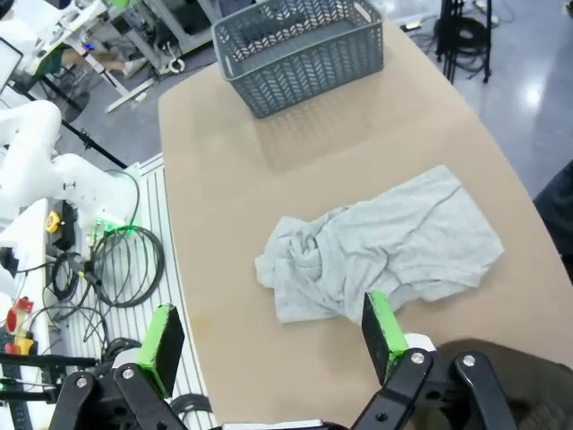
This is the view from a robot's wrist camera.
**Can you tell me which is farther away, the surface at (84, 221) or the basket at (300, 54)?**
The surface at (84, 221).

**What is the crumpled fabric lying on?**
the tan tabletop

**Depth estimate for the surface at (499, 277), please. (in cm)**
About 39.4cm.

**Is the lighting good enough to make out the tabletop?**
Yes, the scene is brightly lit and the tabletop is clearly visible.

**Depth to the T-shirt at (380, 253), please. (in cm)**
About 43.3cm.

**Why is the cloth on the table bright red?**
It isn't red, the cloth is light grey.

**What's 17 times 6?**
102

**What's the distance to the surface at (437, 20) from the camera position, in cm?**
About 161.7cm.

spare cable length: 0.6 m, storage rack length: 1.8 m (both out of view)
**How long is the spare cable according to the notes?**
The spare cable is listed as 0.6 m long.

